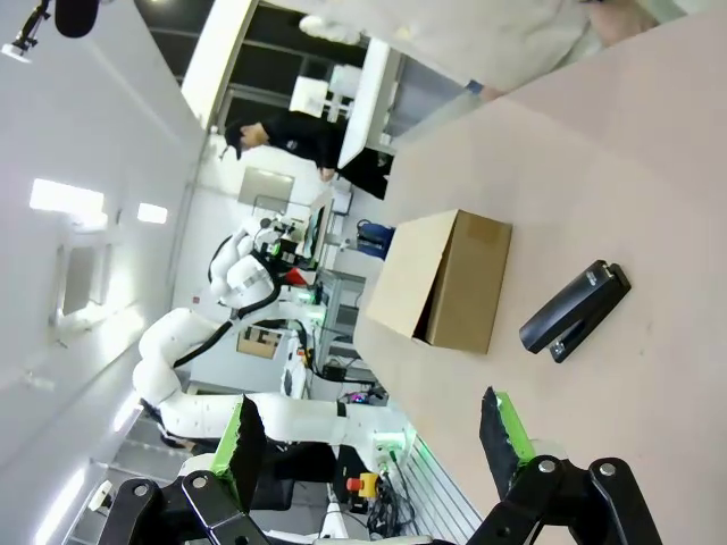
(1) The stapler at (575, 308) is less than 0.2 metres from camera, true? Reply YES or NO.
Solution: NO.
(2) Find how much deeper the spot at (205, 33) is than the spot at (347, 142) in this image. Give it in meters. A rough figure will do. Reply in plain English.
Solution: Around 3.5 metres deeper.
(3) What's the depth to the box at (440, 294) (meters)? A rough figure will do. Reply in plain English.
Solution: It's 0.5 metres away.
(4) Report the depth value at the spot at (185, 299). Give it in meters. A rough figure will do. Reply in plain English.
Solution: Roughly 6.0 metres.
(5) camera to the spot at (136, 181) distance pls
Give it in meters. A rough figure will do. Reply in plain English.
Solution: Close to 3.6 metres.
(6) Report the point-to-point distance between the stapler at (575, 308) and the spot at (153, 187). Give it in meters. A rough figure will do. Reply in plain English.
Solution: 4.7 metres
